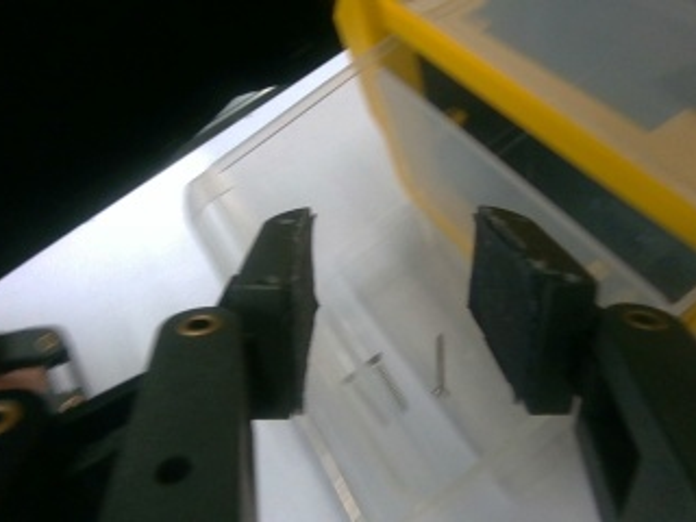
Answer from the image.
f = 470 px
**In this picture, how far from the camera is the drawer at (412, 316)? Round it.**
22 centimeters, roughly.

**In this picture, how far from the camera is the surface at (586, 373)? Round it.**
8 centimeters, roughly.

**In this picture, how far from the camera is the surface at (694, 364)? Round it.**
6 centimeters, roughly.

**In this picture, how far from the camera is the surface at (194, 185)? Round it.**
15 centimeters, roughly.

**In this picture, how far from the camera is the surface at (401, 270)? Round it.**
24 centimeters, roughly.

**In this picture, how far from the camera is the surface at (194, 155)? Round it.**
32 centimeters, roughly.

